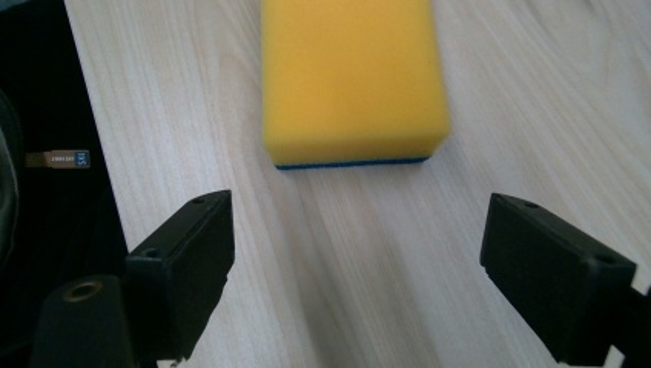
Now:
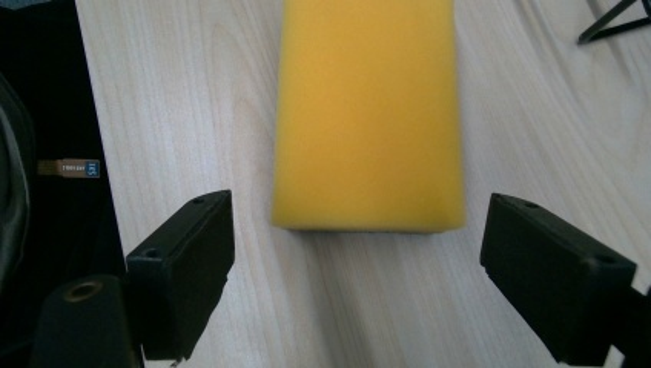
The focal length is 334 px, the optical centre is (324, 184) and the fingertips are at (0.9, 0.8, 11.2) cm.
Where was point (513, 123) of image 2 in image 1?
[489, 57]
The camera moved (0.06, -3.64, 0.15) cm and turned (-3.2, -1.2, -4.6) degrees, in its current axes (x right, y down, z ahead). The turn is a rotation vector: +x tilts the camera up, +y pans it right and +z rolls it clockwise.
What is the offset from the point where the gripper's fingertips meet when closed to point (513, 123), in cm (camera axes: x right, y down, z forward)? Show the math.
In image 1: (489, 57)
Lens distortion: small
Without the rotation = (489, 57) rotated by (3.2, 1.2, 4.6) degrees = (512, 48)
Disparity in y = 48 - 123 = -75 px
Pixels from centre = 48 - 184 = -136 px
Depth = (focal length * move down - pixels from centre * move ahead) / disparity = (334 * (-3.64) - (-136) * 0.15) / (-75) = (-1215.76 - (-20.4)) / (-75) = -1195.36 / (-75) = 15.9 cm
Right of the camera = (x - centre x) * depth / focal length = (513 - 324) * 15.9 / 334 = 9.0 cm
Down from the camera = (y - centre y) * depth / focal length = (123 - 184) * 15.9 / 334 = -2.9 cm
From the fingertips = (right, down, depth) - fingertips = (9.0, -2.9, 15.9) - (0.9, 0.8, 11.2) = (8.1, -3.7, 4.7) cm
Between the fingers? no
